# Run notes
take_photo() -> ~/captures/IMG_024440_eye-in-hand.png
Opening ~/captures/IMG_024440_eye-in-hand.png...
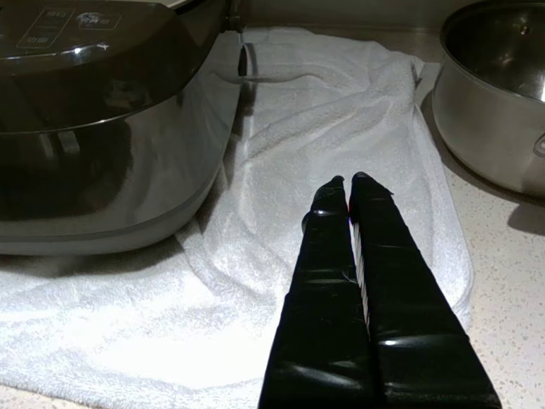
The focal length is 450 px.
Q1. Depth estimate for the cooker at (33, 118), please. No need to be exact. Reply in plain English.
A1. The camera sees the cooker at (33, 118) at a depth of 277 millimetres.

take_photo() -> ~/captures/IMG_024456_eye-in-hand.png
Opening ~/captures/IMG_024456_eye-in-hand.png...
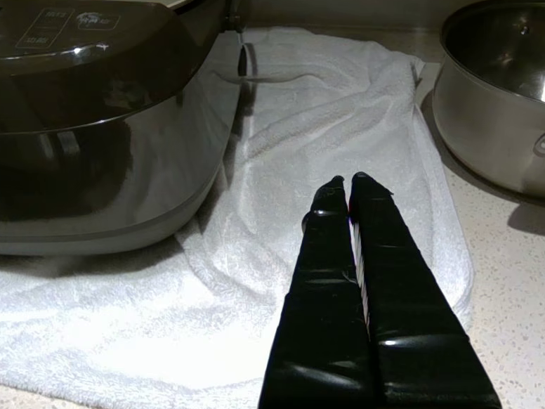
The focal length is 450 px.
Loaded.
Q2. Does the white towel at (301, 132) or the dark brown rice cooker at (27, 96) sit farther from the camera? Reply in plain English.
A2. Of the two, the white towel at (301, 132) and the dark brown rice cooker at (27, 96), the farther is the white towel.

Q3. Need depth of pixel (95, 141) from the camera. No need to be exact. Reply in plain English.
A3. In this image, the depth of pixel (95, 141) is roughly 293 millimetres.

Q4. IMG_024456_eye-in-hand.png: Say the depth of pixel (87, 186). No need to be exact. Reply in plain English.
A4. Pixel (87, 186) is at a depth of 312 millimetres.

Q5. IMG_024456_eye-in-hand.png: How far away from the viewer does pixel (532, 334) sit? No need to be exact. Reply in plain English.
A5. The camera is separated from pixel (532, 334) by 337 millimetres.

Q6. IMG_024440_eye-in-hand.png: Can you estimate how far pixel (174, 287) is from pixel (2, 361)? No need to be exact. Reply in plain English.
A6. Going straight from pixel (2, 361) to pixel (174, 287) covers 131 millimetres.

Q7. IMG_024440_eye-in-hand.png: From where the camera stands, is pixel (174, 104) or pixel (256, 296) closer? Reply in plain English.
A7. Comparing pixel (174, 104) and pixel (256, 296), the smaller distance from the camera belongs to pixel (174, 104).

